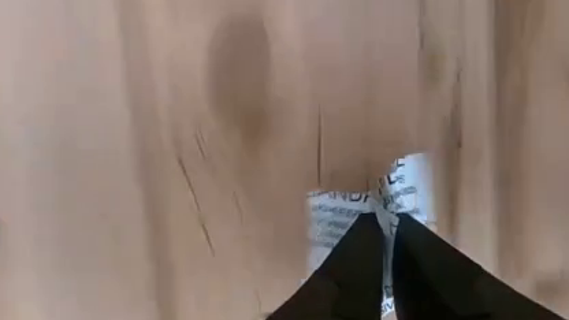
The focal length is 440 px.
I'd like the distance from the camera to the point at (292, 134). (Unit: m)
Maybe 0.12 m.
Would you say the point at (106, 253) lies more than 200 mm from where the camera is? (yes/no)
no
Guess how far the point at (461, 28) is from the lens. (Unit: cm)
The point at (461, 28) sits about 11 cm away.
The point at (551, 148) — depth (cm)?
It's about 11 cm away.
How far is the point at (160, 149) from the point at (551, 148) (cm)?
It's about 10 cm.
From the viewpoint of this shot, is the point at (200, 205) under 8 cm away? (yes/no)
no
